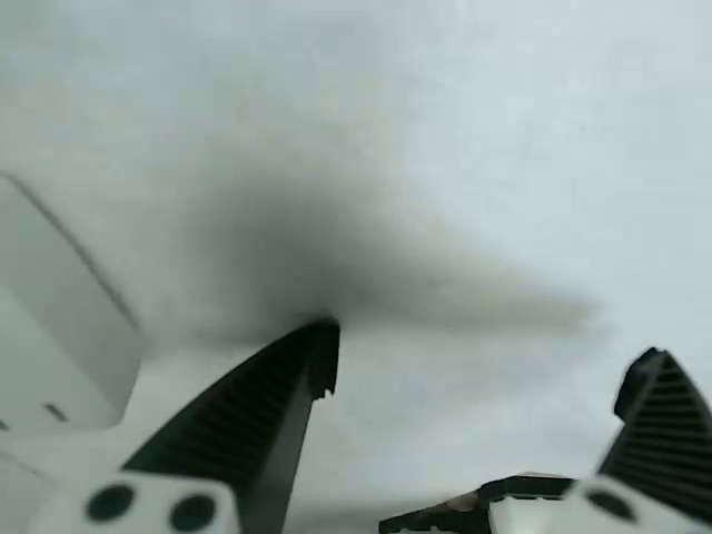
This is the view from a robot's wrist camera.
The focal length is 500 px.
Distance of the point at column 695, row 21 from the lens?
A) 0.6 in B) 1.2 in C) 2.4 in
C)
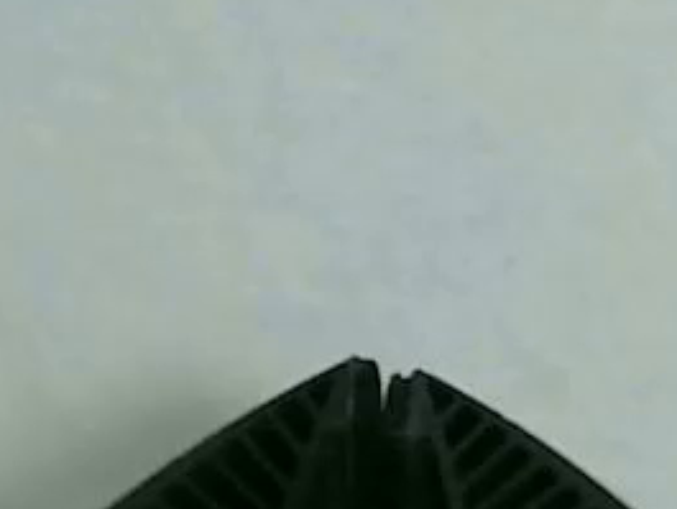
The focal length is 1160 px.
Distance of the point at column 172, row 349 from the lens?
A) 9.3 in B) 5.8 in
B)
